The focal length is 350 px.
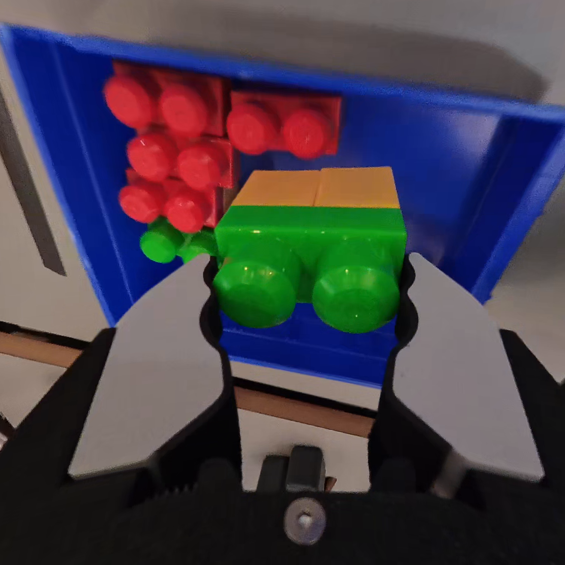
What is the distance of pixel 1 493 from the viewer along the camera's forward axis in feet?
0.196

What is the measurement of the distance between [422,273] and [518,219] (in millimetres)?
159

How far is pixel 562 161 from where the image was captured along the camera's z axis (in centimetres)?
18.6

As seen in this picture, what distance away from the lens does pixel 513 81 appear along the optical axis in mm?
209

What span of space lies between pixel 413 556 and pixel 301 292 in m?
0.091

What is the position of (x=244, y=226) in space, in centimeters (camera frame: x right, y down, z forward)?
(-1.2, -1.9, 11.6)

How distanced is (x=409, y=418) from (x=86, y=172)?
0.239 m

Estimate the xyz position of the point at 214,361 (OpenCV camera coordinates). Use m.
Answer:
(-0.015, 0.018, 0.081)

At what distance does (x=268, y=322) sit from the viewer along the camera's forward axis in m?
0.111

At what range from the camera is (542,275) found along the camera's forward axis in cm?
28.9

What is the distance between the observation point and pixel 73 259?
403mm

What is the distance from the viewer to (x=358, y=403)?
18.51 inches

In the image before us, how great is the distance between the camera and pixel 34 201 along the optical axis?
36.1 centimetres

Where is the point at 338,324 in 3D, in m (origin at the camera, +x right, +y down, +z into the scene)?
(0.018, 0.013, 0.107)

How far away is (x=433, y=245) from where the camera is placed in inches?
11.57

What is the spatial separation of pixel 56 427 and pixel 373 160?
252mm
